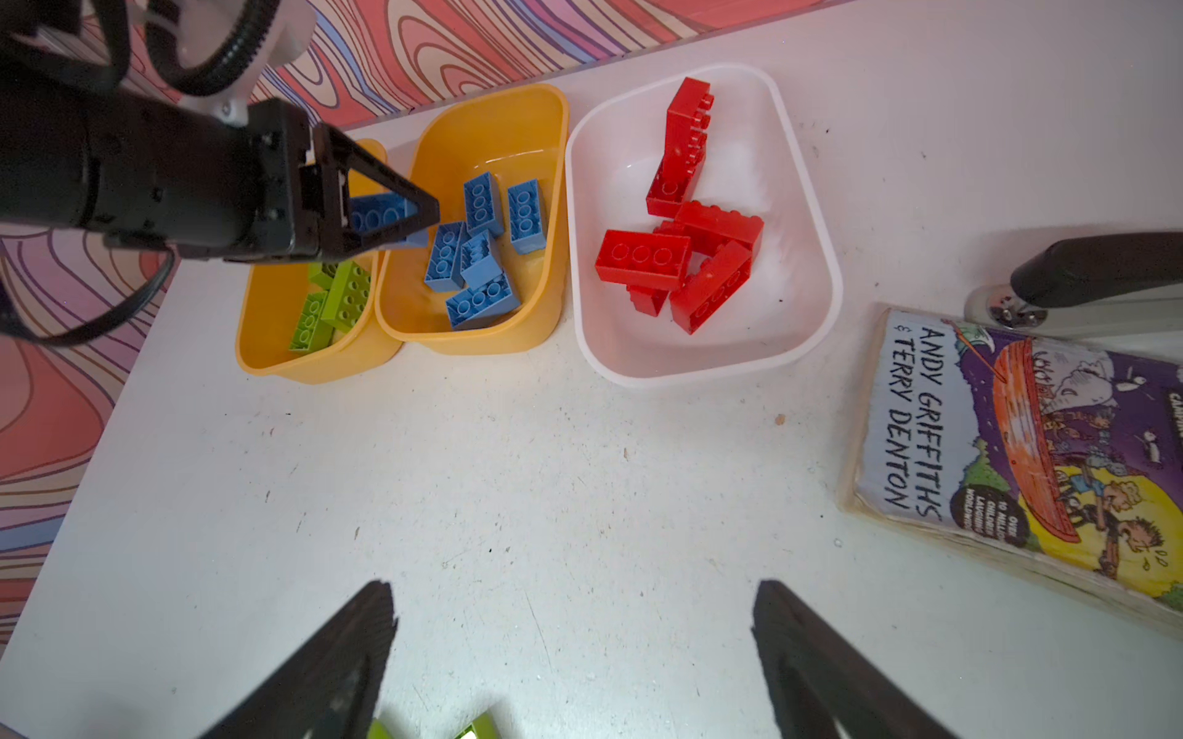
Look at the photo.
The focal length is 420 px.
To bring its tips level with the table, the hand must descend 210 millimetres.
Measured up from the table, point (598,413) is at 0 millimetres.
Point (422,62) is 31 millimetres above the table.
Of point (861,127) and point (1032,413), point (861,127) is lower.
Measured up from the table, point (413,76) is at 19 millimetres.
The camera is 311 millimetres above the table.
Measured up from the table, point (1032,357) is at 22 millimetres.
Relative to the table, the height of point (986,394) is 24 millimetres.
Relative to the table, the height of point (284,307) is 31 millimetres.
